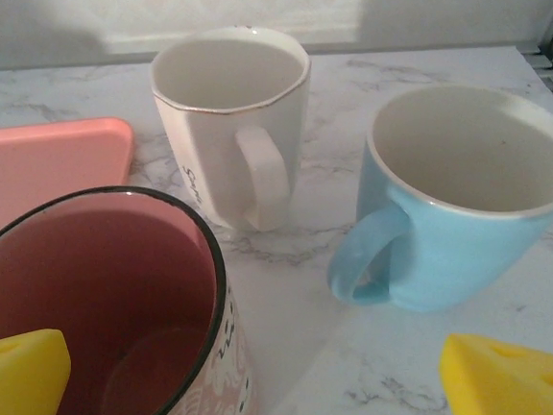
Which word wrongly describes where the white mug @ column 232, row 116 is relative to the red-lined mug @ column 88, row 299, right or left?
Left.
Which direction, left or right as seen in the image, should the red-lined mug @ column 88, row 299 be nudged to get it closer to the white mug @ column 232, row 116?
Right.
